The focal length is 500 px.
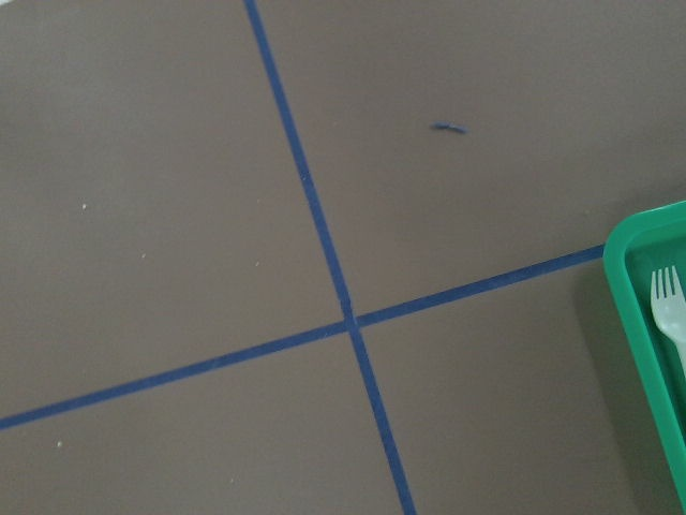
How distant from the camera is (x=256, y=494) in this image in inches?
16.23

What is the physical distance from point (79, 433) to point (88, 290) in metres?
0.13

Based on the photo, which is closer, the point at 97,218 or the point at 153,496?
the point at 153,496

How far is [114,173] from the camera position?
0.46 metres

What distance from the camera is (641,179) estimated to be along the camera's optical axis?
0.39 m

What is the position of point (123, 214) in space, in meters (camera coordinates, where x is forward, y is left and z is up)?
(0.454, 0.200, 0.042)

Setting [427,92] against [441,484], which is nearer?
[441,484]

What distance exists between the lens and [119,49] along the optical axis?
470mm

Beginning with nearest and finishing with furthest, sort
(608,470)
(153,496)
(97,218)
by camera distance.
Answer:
(608,470)
(153,496)
(97,218)

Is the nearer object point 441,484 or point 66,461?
point 441,484

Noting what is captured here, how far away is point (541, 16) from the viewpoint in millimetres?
417

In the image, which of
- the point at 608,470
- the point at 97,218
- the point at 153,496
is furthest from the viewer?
the point at 97,218

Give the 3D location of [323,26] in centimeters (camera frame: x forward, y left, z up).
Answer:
(44.3, 1.8, 20.8)

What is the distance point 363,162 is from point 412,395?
198mm

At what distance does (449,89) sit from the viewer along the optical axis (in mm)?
423

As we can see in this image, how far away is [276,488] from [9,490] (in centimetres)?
24.7

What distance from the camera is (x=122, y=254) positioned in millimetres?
450

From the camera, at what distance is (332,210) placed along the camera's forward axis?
0.43 m

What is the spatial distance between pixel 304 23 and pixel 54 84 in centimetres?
24.9

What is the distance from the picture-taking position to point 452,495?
391 millimetres

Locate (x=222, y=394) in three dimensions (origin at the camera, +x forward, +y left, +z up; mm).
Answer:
(424, 103, -115)

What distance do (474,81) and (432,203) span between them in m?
0.11

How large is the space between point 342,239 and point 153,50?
25.4 centimetres
